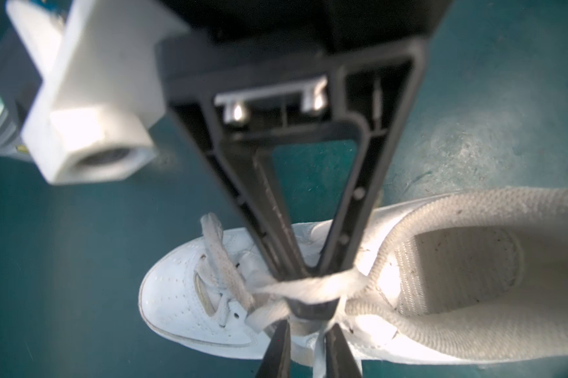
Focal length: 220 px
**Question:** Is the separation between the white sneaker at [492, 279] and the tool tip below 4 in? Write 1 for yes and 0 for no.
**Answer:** 0

